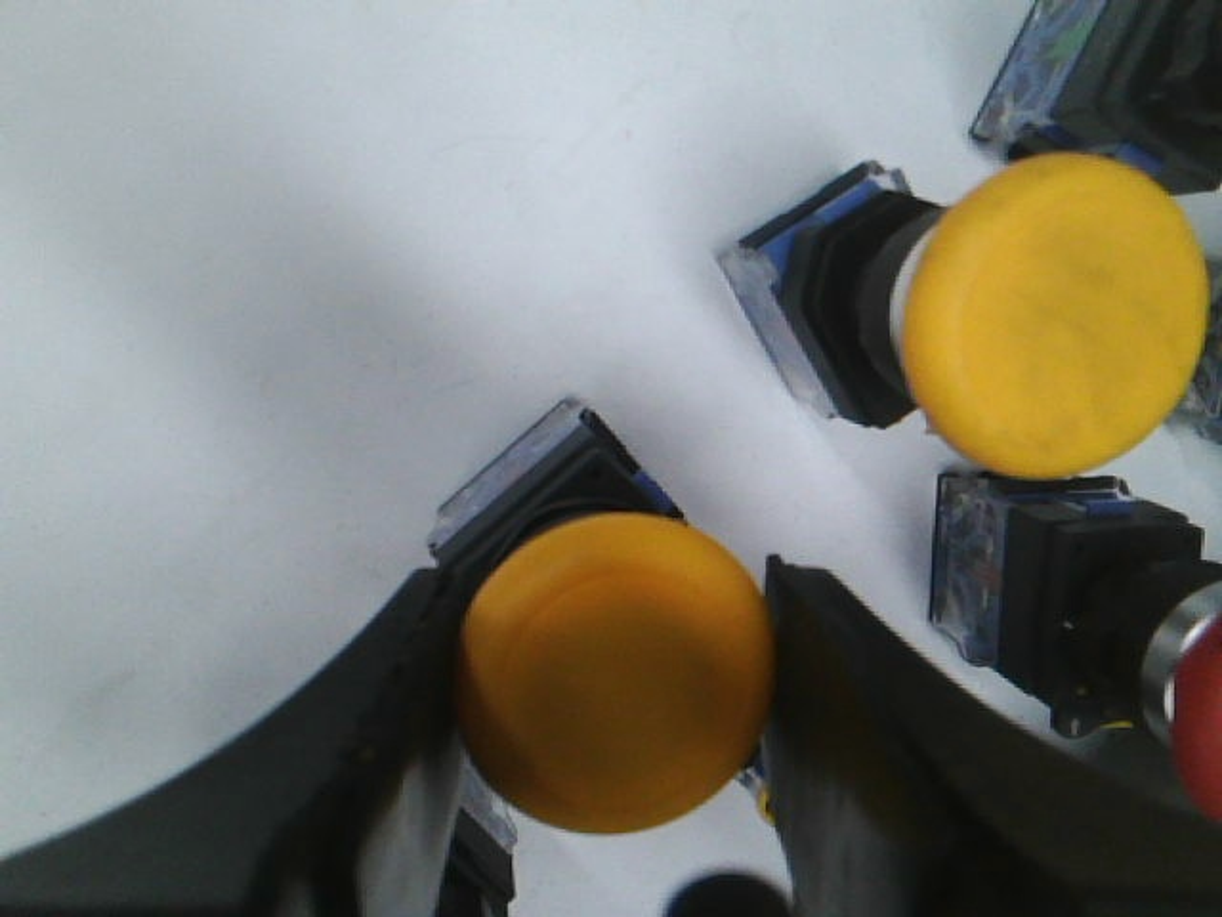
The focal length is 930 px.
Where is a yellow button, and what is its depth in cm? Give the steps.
Position in the image: (1058, 300)
Edge pixels: (995, 468), (1117, 165)
Size in the image = √((1117 - 995)² + (468 - 165)²) = 327 px
Actual size ≈ 3.7 cm
Distance from the camera = focal length × actual size / size in the image = 930 × 3.7 / 327 = 10.5 cm
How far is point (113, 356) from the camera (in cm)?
16.2
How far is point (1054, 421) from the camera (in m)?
0.112
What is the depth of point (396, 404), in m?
0.172
